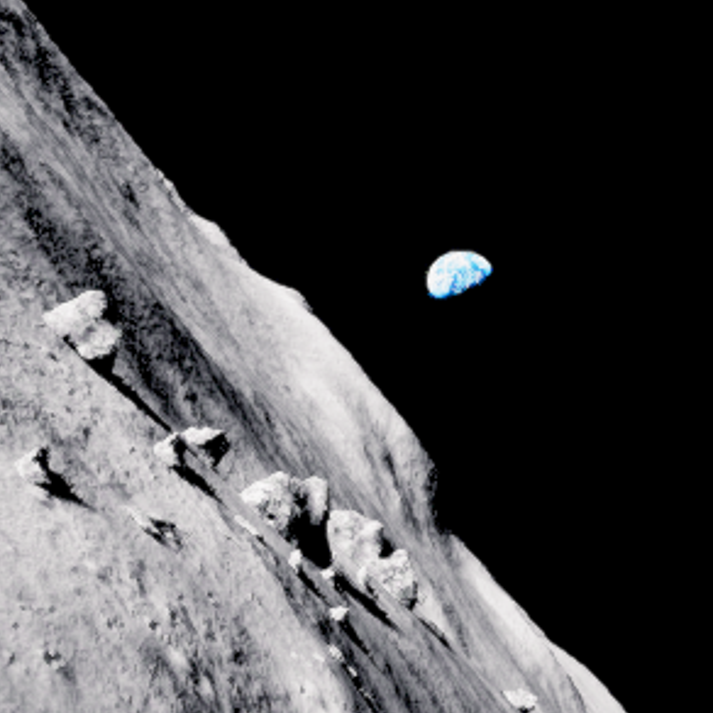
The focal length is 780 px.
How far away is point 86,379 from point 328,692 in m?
30.3

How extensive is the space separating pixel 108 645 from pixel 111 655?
20.0 inches

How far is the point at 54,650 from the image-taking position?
17.9 m

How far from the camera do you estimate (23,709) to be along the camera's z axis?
14.5 metres

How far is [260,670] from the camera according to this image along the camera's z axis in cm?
3155

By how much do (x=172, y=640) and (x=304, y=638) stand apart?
51.3ft

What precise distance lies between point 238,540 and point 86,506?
17851mm

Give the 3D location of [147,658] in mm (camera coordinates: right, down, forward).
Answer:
(-6211, 8980, 22416)

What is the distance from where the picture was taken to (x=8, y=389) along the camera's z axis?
39.1 meters

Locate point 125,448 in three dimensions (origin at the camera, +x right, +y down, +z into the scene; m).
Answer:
(-14.44, 5.87, 47.90)

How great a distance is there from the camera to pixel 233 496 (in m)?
65.7

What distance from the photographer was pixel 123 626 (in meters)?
23.1

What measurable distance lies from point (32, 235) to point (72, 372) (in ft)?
103

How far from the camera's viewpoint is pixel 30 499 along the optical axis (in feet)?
92.3

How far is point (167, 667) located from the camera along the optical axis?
908 inches

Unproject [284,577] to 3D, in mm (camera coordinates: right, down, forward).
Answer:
(-5027, 15251, 52285)

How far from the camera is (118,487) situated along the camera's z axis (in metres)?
39.6

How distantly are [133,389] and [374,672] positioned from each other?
32326 mm
